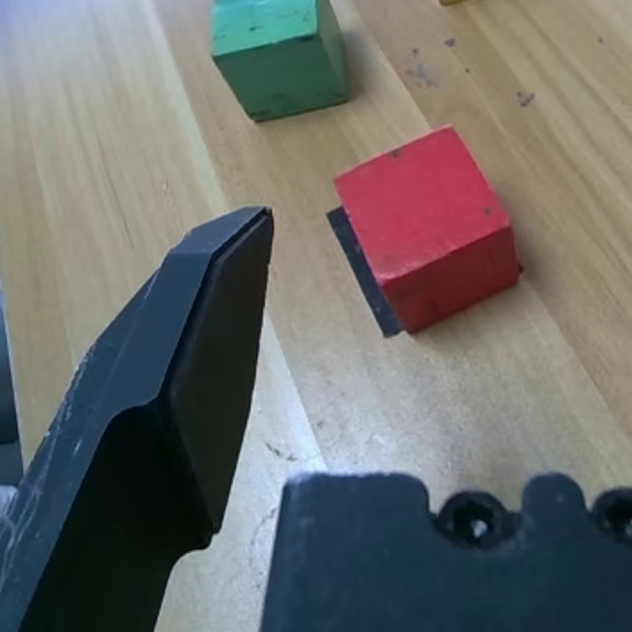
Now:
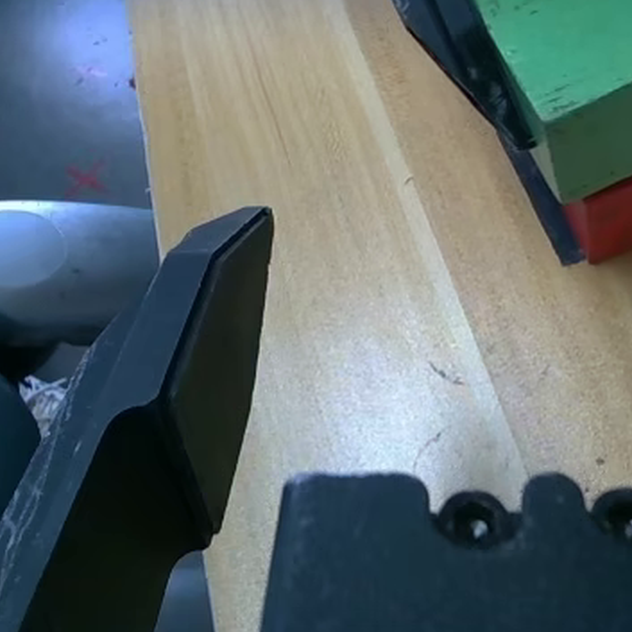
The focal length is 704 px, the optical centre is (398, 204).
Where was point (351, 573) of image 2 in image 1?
on the gripper
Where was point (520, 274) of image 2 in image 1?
[347, 349]
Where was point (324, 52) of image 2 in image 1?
[169, 144]
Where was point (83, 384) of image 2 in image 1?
on the gripper
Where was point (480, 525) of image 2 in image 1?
on the gripper
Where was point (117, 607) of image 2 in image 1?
on the gripper
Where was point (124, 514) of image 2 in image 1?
on the gripper
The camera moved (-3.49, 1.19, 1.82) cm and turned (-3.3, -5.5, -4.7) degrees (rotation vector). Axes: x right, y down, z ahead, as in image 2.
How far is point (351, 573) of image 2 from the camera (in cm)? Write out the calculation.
In image 1: it moves with the camera, so can't triangulate
Depth ~ 5.6 cm
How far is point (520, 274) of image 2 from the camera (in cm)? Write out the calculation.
In image 1: (347, 349)
Lens distortion: small
Without the rotation = (347, 349) rotated by (3.3, 5.5, 4.7) degrees = (405, 305)
Shift in x = 405 - 520 = -115 px
Pixels from centre = 405 - 398 = 7 px
Depth = (focal length * move right - pixels from centre * move ahead) / shift = (704 * (-3.49) - 7 * 1.82) / (-115) = (-2456.96 - 12.74) / (-115) = -2469.7 / (-115) = 21.5 cm
